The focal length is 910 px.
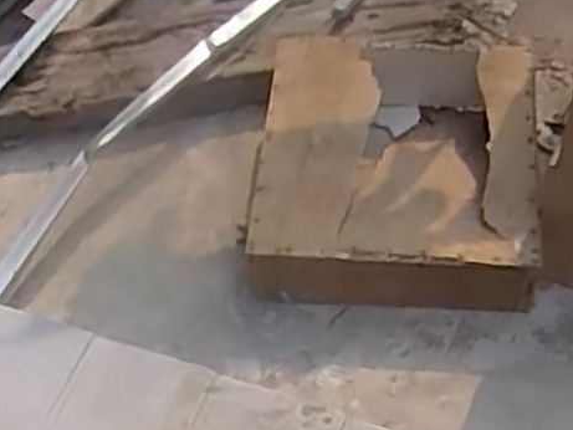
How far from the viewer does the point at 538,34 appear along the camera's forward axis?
187.7 centimetres

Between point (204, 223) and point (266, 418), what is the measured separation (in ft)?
1.464

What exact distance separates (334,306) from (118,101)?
57.2 centimetres

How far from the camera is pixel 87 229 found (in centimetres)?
163.8

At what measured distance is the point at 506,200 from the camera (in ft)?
4.552

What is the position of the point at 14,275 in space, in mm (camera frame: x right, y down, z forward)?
(-459, 106, 1594)

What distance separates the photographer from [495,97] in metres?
1.473

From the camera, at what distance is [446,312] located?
143.7cm

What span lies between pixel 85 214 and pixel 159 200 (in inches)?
5.36

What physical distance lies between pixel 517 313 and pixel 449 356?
128 mm

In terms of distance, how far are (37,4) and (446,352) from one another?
112.7 centimetres

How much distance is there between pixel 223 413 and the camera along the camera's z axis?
127.5 centimetres

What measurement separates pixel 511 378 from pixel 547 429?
3.87 inches

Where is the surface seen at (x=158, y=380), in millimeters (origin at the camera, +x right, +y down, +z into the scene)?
(-181, 240, 1316)

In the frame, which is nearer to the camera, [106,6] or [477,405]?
[477,405]

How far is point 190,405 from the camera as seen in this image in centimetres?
128.6

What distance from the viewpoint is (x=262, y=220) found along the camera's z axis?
4.580 feet

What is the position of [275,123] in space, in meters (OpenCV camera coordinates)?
(-0.015, -0.154, 1.583)

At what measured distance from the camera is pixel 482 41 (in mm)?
1691
